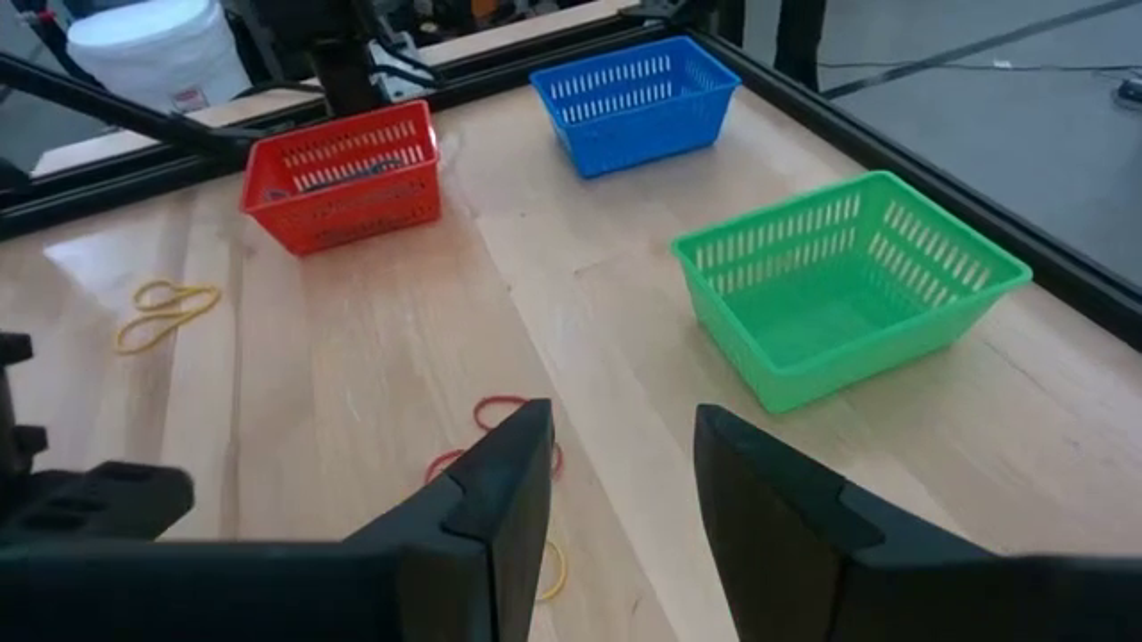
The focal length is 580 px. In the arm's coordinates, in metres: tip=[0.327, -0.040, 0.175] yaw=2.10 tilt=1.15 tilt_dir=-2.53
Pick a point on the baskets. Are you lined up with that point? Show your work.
Baskets: pixel (848, 284)
Where the gripper would land if lowered straight down: below the picture
Offset right in the picture ≈ 0.138 m
Offset up in the picture ≈ 0.220 m
Picture right, in the arm's axes = (cos(yaw), sin(yaw)) = (cos(2.10), sin(2.10)) = (-0.505, 0.863)
Picture up, in the arm's axes = (-sin(yaw), cos(yaw)) = (-0.863, -0.505)
Move = offset right · picture right + offset up · picture up = 0.138 · (-0.505, 0.863) + 0.220 · (-0.863, -0.505) = (-0.260, 0.008) m
New position = tip + move = (0.327, -0.040) + (-0.260, 0.008) = (0.067, -0.032) m
Distance to move = √((-0.260)² + 0.008²) = 0.260 m
Lined up (within 0.02 m)? 0.260 ≥ 0.02, so no
